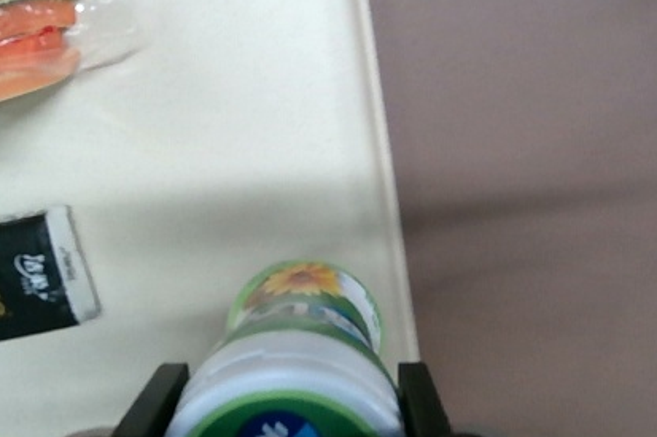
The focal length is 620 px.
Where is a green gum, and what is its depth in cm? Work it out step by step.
Location: (291, 406)
Opposite edges: (175, 409), (400, 409)
Size in pixels = 400 - 175 = 225 px
Physical size ≈ 4.6 cm
Depth = focal length * physical size / size in pixels = 620 * 4.6 / 225 = 12.7 cm
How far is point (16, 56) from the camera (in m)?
0.242
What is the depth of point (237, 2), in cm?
27.7
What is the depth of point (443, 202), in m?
0.296
